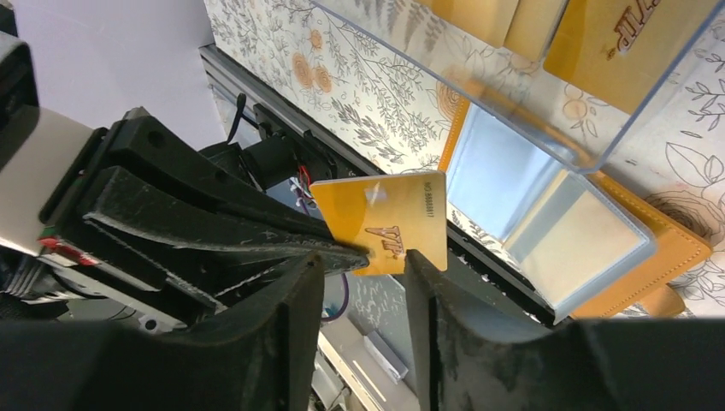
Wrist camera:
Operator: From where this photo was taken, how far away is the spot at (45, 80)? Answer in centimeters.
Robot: about 54.5 centimeters
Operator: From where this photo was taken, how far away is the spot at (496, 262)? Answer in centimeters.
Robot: about 31.3 centimeters
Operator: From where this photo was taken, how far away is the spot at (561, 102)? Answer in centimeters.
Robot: about 20.3 centimeters
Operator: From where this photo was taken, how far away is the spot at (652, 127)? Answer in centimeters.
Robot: about 17.4 centimeters
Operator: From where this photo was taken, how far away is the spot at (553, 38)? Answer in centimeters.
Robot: about 18.2 centimeters
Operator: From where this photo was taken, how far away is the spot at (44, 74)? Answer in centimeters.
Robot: about 54.0 centimeters
